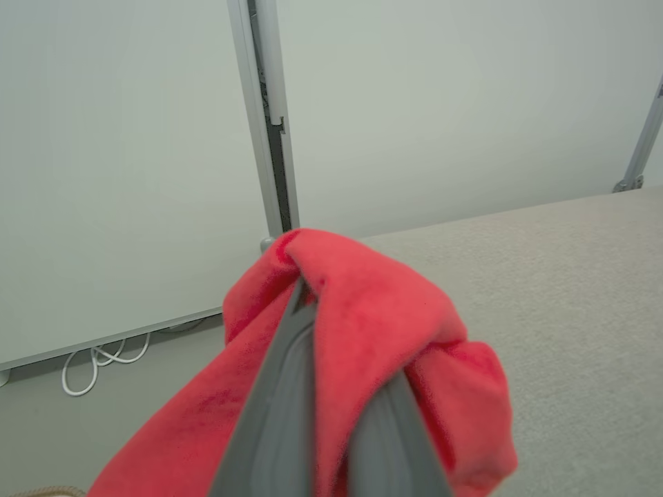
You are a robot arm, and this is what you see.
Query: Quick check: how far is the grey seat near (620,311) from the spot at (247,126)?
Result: 63.2 cm
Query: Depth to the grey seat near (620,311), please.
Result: 34.7 cm
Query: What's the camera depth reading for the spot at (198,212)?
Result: 69.6 cm
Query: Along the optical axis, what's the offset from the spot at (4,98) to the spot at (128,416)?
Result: 18.8 cm
